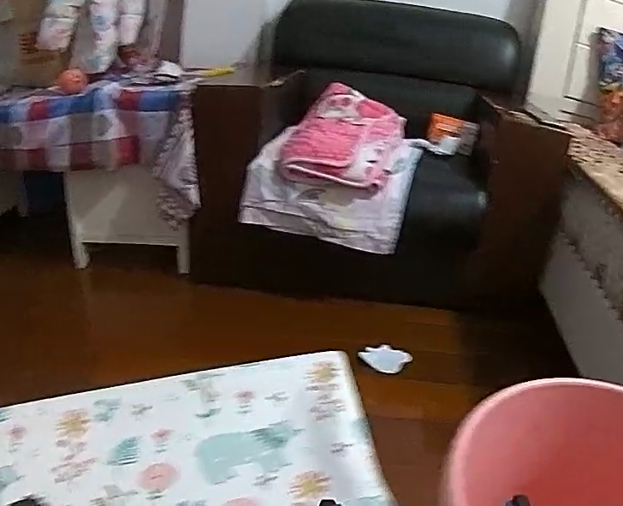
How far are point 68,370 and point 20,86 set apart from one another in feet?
3.597

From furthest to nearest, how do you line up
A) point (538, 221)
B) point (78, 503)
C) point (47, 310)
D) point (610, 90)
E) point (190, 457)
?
point (610, 90) > point (47, 310) > point (538, 221) > point (190, 457) > point (78, 503)

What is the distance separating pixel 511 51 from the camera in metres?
1.589

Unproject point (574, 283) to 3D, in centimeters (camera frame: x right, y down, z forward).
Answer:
(59.1, 5.2, 109.2)

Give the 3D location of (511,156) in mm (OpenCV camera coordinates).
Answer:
(451, -242, 1165)

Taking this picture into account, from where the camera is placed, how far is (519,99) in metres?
1.589

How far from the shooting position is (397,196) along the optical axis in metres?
1.212

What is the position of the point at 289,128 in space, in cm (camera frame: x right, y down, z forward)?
(-6.9, -34.3, 143.4)

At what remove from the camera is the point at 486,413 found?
0.947 ft

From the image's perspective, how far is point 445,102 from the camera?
155.8 centimetres

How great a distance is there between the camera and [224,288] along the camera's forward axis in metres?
1.441

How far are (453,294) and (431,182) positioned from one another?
0.302 meters

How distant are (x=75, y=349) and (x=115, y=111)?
0.599 metres

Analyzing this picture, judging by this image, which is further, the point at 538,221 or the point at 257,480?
the point at 538,221

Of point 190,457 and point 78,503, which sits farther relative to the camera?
point 190,457

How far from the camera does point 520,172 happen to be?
1.176 meters

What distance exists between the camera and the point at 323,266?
4.426 ft

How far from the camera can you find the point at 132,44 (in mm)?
1558

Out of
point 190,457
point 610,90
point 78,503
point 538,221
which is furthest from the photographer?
point 610,90

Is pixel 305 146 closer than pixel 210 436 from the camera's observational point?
No

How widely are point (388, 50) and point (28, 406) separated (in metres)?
1.533

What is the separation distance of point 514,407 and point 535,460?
0.062 meters

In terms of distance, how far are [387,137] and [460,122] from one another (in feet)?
0.969
